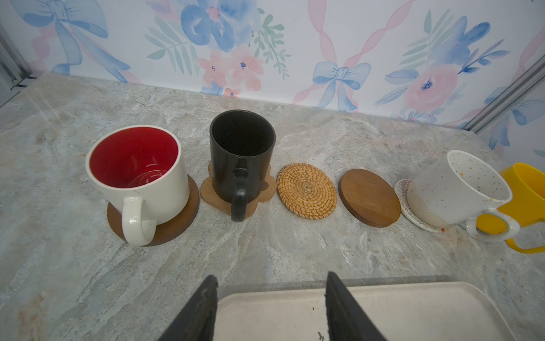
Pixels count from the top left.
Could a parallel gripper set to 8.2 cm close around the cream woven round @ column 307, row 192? No.
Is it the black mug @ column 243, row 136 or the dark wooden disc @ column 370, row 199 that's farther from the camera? The dark wooden disc.
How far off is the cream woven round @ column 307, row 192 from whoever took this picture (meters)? 0.321 m.
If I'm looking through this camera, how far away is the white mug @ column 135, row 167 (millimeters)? 237 mm.
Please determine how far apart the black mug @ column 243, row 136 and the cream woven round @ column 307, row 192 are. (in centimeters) 13.6 cm.
